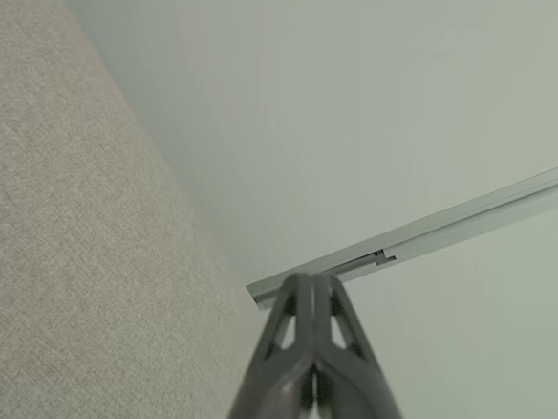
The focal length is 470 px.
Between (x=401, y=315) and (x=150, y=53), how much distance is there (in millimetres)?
598

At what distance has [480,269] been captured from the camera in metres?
0.80

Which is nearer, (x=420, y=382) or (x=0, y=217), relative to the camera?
(x=0, y=217)

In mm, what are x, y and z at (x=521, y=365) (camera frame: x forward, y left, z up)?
(875, -489, -313)

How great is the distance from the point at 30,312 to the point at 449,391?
90.0 centimetres

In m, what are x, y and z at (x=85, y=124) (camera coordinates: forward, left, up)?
(0.334, 0.128, 0.056)

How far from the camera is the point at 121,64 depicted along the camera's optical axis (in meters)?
0.67

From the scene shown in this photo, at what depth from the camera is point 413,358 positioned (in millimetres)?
884

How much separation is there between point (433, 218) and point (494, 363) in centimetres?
36.2

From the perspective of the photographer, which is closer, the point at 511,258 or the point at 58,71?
the point at 58,71

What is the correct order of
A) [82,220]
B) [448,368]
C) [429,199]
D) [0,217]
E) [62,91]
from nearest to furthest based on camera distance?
[0,217]
[82,220]
[62,91]
[429,199]
[448,368]

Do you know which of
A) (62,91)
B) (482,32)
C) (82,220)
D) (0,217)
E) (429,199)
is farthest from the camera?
(429,199)

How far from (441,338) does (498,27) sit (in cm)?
54.6

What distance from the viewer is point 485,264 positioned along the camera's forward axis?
0.79 m

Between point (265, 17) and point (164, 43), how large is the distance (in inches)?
5.45

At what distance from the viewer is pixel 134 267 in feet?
1.00

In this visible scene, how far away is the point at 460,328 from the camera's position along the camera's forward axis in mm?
849

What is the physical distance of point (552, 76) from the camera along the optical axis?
65.0cm

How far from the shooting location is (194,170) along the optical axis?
0.74m

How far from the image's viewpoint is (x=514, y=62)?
2.118 ft

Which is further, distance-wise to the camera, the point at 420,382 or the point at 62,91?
the point at 420,382

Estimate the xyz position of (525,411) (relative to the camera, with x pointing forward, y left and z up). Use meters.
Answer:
(0.923, -0.531, -0.433)

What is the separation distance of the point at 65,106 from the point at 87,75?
64mm
